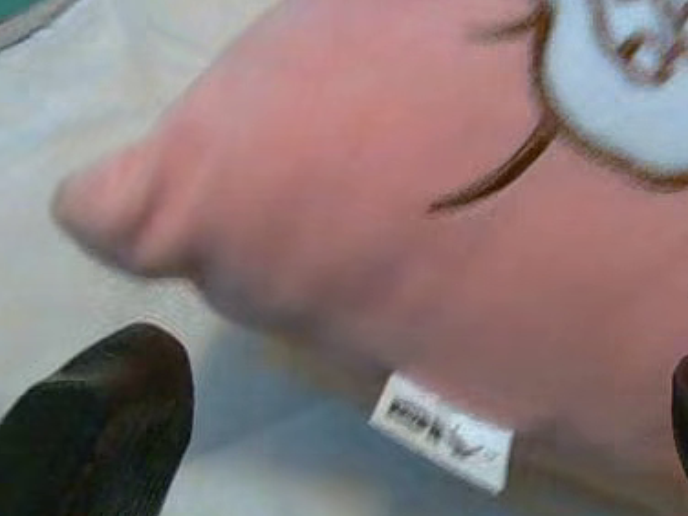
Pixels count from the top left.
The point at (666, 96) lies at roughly 133mm from the camera.
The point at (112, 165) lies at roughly 146mm from the camera.
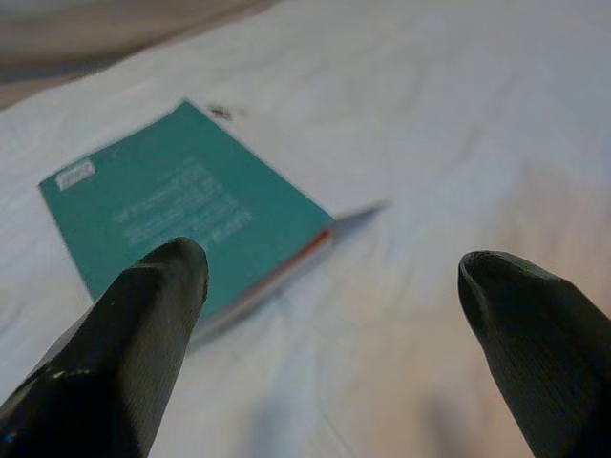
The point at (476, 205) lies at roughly 276mm from the camera.
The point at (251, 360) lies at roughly 208mm from the camera.
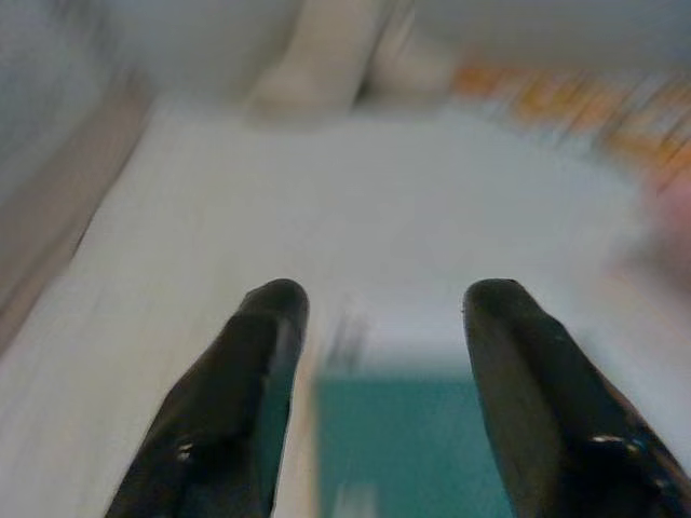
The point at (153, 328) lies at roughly 388mm from the camera.
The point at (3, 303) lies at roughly 431mm from the camera.
